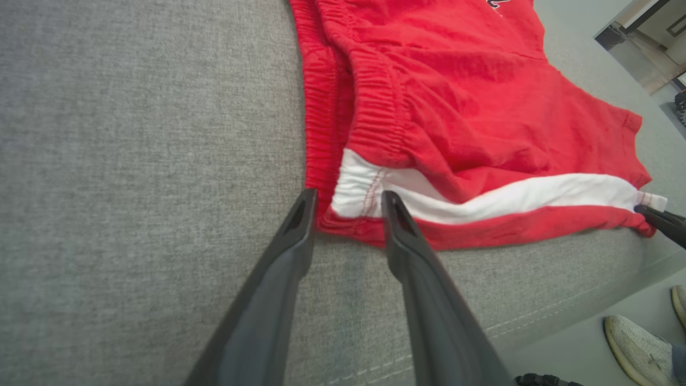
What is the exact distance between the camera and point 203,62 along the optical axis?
11.7 cm

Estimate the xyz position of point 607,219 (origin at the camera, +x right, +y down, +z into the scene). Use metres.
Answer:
(0.180, 0.018, 0.174)

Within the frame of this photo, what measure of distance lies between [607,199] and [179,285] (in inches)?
9.95

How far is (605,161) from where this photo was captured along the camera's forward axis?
196 millimetres

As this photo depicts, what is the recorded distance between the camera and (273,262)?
72 millimetres

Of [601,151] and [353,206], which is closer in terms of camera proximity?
[353,206]

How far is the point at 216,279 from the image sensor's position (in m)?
0.094

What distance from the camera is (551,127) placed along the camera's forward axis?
0.600 feet

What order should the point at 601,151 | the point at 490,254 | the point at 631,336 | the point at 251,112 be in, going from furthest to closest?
1. the point at 631,336
2. the point at 601,151
3. the point at 490,254
4. the point at 251,112

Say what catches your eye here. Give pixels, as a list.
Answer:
- shorts [456, 105]

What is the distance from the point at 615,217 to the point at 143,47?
297 mm

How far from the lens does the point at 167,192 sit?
9.5 centimetres

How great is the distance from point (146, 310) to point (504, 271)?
0.529ft

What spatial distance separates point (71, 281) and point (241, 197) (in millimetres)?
57

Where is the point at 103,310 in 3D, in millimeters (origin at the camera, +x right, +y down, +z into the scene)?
(-75, 37, 80)

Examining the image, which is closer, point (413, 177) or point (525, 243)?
point (413, 177)

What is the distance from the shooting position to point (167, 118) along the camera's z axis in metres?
0.103

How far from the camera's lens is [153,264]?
0.087m
